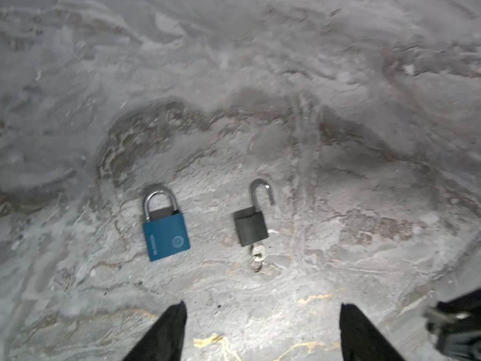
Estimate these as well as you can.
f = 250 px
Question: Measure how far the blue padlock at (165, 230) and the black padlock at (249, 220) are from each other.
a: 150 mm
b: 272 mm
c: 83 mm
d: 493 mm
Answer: c

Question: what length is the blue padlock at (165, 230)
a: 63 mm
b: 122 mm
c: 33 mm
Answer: a

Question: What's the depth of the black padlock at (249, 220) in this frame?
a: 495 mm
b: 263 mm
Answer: b

